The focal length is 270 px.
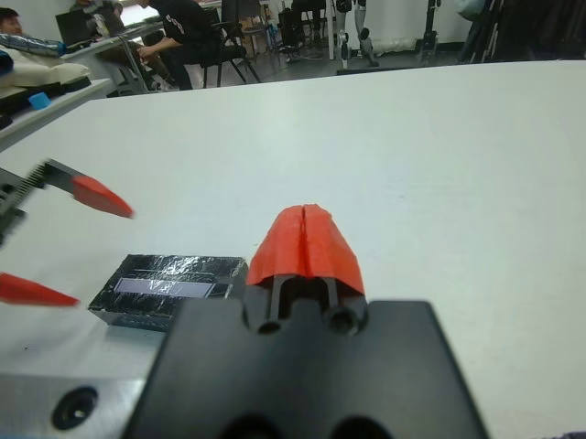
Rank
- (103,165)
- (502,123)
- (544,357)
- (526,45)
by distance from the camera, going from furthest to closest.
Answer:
(526,45), (103,165), (502,123), (544,357)

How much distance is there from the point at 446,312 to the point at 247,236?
0.181 meters

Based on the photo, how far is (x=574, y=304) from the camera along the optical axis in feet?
0.570

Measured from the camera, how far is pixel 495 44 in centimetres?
212.1

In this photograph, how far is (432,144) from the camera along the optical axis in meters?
0.335

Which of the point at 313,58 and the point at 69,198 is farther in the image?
the point at 313,58

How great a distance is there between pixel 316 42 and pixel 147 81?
2251 mm

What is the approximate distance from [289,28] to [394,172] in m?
4.347

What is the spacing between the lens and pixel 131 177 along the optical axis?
39.8 cm

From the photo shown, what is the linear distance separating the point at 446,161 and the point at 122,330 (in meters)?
0.354

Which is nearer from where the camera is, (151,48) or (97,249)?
(97,249)

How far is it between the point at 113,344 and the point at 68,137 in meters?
0.591

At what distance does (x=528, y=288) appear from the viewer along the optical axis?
187 mm

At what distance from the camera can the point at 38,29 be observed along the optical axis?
2494mm

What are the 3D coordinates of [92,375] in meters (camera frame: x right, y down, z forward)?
(-0.148, 0.099, 0.191)

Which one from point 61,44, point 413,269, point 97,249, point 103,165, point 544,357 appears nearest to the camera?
point 544,357

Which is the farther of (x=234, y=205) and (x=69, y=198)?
(x=69, y=198)

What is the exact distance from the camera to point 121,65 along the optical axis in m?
3.092

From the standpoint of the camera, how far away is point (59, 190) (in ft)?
1.337

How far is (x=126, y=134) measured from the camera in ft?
1.732

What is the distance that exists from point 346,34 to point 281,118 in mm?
2962

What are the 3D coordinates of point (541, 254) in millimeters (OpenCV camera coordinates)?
(180, 14, 203)

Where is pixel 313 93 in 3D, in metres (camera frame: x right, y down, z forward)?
(0.023, -0.273, 0.523)
